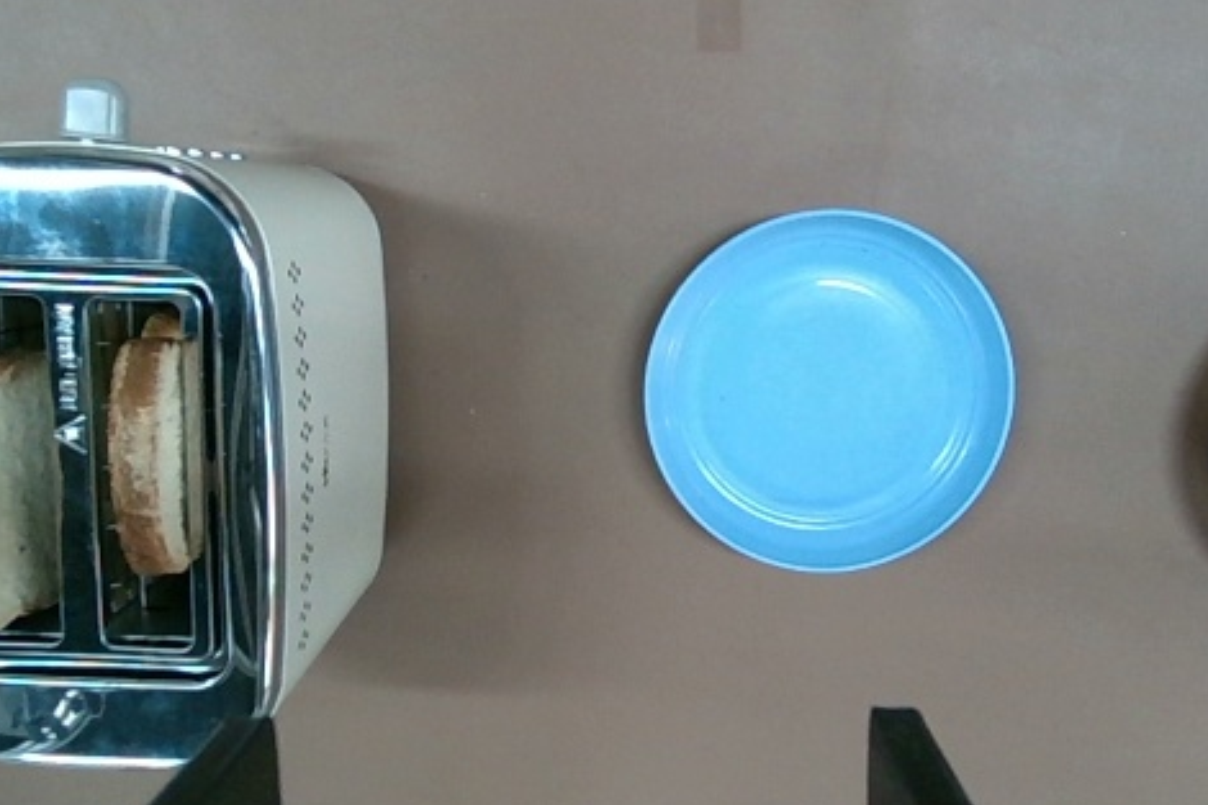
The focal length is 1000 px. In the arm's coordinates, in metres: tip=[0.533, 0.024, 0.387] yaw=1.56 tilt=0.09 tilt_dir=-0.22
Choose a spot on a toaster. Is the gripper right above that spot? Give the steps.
Toaster: pixel (8, 245)
Going straight down, the gripper lands at: (637, 348)
Offset right in the picture ≈ -0.226 m
Offset up in the picture ≈ 0.072 m
Picture right, in the arm's axes = (cos(yaw), sin(yaw)) = (cos(1.56), sin(1.56)) = (0.011, 1.000)
Picture up, in the arm's axes = (-sin(yaw), cos(yaw)) = (-1.000, 0.011)
Move = offset right × picture right + offset up × picture up = -0.226 × (0.011, 1.000) + 0.072 × (-1.000, 0.011) = (-0.074, -0.225) m
Target = tip + move = (0.533, 0.024) + (-0.074, -0.225) = (0.459, -0.201) m
Length of the move = √((-0.074)² + (-0.225)²) = 0.237 m
Lined up (within 0.02 m)? 0.237 ≥ 0.02, so no
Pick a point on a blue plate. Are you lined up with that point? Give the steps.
Blue plate: pixel (831, 384)
Going straight down, the gripper lands at: (637, 348)
Offset right in the picture ≈ 0.106 m
Offset up in the picture ≈ -0.021 m
Picture right, in the arm's axes = (cos(yaw), sin(yaw)) = (cos(1.56), sin(1.56)) = (0.011, 1.000)
Picture up, in the arm's axes = (-sin(yaw), cos(yaw)) = (-1.000, 0.011)
Move = offset right × picture right + offset up × picture up = 0.106 × (0.011, 1.000) + (-0.021) × (-1.000, 0.011) = (0.022, 0.106) m
Target = tip + move = (0.533, 0.024) + (0.022, 0.106) = (0.555, 0.130) m
Length of the move = √(0.022² + 0.106²) = 0.108 m
Lined up (within 0.02 m)? 0.108 ≥ 0.02, so no
